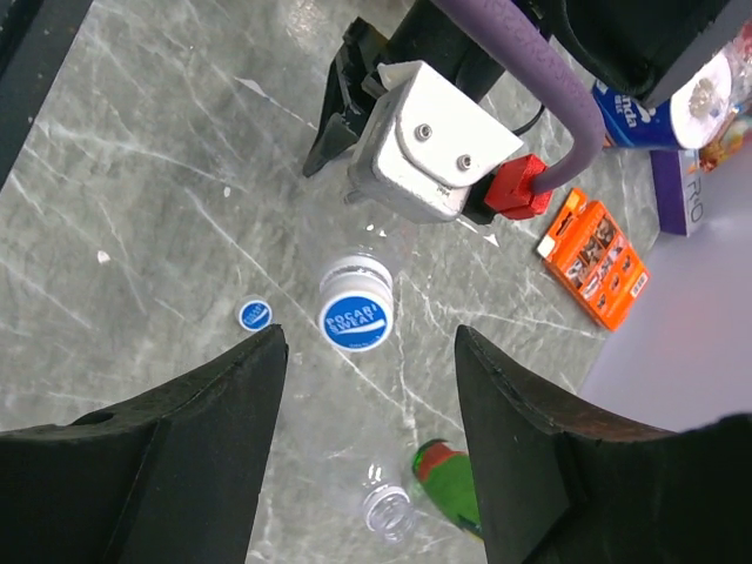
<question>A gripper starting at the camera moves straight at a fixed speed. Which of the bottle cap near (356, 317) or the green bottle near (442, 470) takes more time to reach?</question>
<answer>the green bottle</answer>
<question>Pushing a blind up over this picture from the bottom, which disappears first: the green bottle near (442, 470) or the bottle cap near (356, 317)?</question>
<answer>the green bottle</answer>
